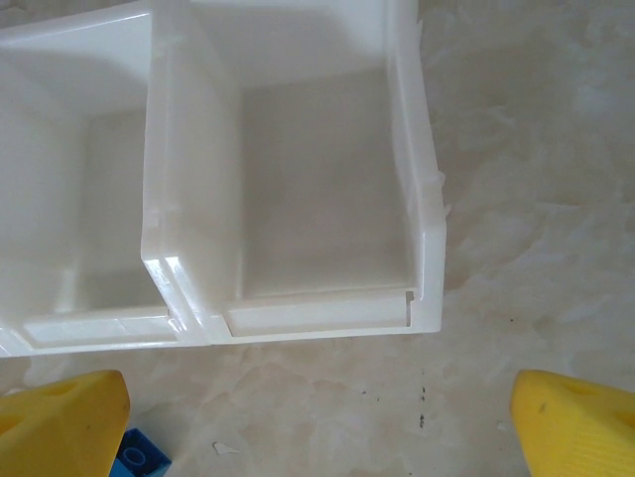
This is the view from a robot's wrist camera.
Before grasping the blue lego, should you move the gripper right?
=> no
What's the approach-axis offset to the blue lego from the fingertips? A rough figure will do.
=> 0.08 m
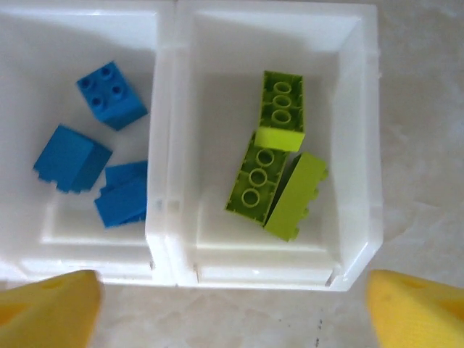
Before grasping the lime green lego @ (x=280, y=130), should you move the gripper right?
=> yes
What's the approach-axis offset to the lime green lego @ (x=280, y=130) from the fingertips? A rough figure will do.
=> 0.11 m
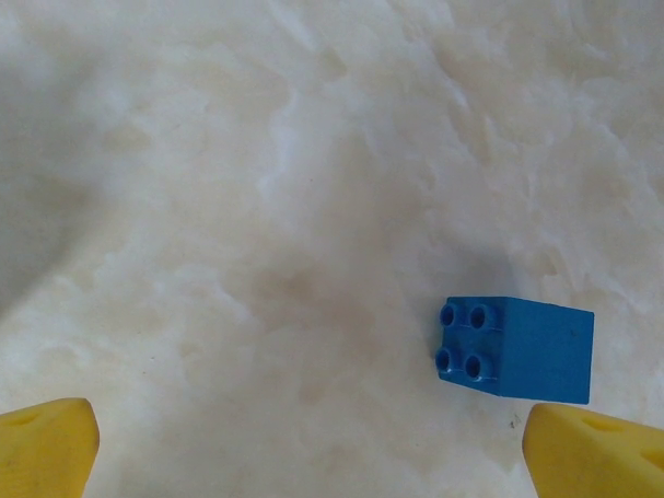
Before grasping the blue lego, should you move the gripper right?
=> yes
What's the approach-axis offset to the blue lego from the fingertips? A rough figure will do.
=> 0.04 m
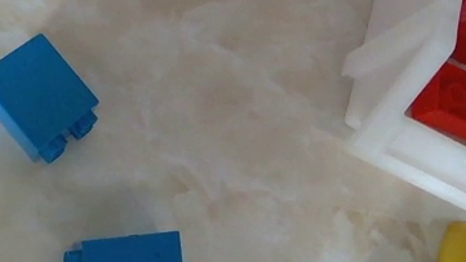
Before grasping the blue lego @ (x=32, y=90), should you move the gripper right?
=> no
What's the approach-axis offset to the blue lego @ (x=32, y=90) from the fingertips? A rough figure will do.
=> 0.11 m
